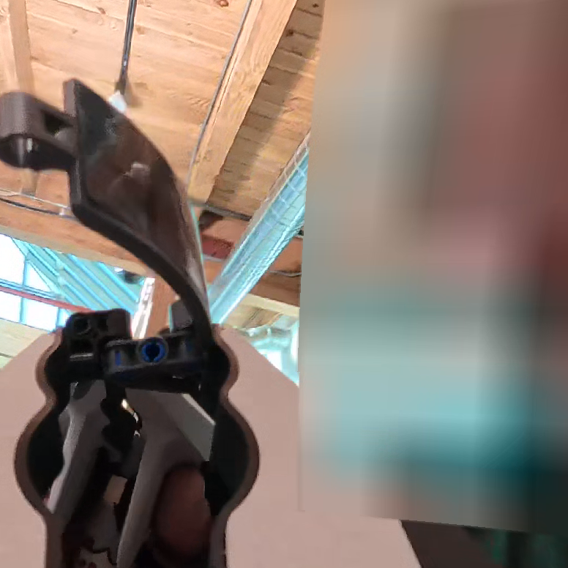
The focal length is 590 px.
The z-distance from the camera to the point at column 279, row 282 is 512 cm.
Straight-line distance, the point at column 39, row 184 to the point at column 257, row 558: 503 cm.
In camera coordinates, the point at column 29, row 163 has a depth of 10 cm.
